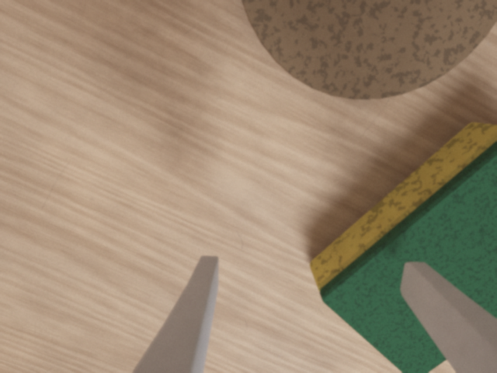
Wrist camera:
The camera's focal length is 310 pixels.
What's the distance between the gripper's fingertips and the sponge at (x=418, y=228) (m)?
Looks like 0.044 m.
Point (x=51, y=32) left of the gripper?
yes
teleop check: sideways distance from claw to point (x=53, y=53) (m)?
Roughly 0.099 m to the left.
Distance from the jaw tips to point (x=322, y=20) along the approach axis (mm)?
36 mm in the pointing direction.
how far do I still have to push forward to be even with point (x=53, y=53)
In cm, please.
Roughly 3.7 cm ahead of the tips.
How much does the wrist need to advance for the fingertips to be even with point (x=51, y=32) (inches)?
Around 1.5 in forward.
